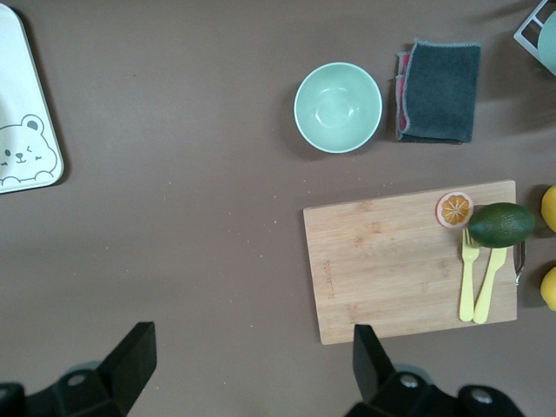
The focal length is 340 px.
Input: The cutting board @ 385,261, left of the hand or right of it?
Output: Right.
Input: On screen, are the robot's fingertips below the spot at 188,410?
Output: No.
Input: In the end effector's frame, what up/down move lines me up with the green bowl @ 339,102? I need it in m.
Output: Up: 0.179 m.
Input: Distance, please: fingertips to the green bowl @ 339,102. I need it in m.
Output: Approximately 0.407 m.
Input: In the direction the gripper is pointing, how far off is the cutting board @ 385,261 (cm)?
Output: Approximately 36.9 cm.
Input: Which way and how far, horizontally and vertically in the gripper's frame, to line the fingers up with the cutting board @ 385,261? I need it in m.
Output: Right: 0.183 m, then down: 0.066 m.
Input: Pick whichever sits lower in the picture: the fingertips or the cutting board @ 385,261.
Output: The fingertips.
